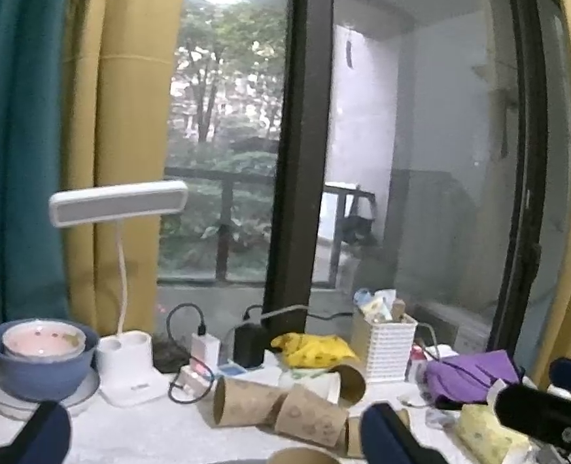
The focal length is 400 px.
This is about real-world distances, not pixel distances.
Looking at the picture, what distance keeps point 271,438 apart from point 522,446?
351 millimetres

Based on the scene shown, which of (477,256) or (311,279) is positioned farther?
(477,256)

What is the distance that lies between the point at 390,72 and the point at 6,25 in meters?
0.76

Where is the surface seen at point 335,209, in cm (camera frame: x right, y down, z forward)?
(10.3, -4.9, 82.8)

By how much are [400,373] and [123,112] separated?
2.068ft

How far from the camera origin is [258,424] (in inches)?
19.42

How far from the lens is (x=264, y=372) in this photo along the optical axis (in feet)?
2.04

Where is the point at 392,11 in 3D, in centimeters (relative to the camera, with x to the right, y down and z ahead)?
(27.3, -53.1, 83.4)

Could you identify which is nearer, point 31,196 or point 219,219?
point 31,196

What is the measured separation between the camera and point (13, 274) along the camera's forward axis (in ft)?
1.60

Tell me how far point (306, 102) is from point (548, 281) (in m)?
1.08

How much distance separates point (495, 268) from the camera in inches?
46.56

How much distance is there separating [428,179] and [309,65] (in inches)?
16.86

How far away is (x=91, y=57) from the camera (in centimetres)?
44.8

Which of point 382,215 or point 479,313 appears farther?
point 479,313

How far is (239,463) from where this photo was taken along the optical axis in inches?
16.02

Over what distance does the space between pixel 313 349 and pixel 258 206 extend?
0.30m

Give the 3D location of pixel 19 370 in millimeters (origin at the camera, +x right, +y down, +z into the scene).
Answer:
(-319, 160, 383)

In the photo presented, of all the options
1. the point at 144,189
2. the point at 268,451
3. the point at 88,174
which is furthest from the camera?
the point at 88,174

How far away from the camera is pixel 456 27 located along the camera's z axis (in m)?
0.95

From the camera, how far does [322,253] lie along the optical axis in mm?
830

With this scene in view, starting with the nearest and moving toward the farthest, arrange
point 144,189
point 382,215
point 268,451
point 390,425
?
point 390,425, point 144,189, point 268,451, point 382,215

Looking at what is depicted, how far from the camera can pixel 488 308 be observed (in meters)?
1.20
